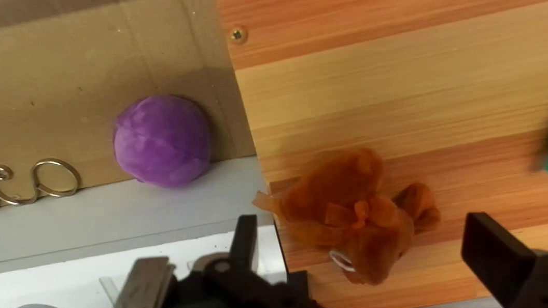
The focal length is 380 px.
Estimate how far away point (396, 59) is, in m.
0.176
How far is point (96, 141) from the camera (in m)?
0.297
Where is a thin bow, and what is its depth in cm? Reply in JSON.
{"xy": [361, 213], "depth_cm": 17.7}
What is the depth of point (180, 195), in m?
0.278
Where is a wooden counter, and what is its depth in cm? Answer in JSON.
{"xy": [388, 98], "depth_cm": 18.4}
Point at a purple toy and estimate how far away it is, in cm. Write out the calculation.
Location: (164, 140)
Edges: (113, 141), (211, 141)
Apparent span = 211 − 113 = 98 px
Physical span ≈ 6.4 cm
Depth = focal length × physical span / apparent span = 380 × 6.4 / 98 = 24.8 cm
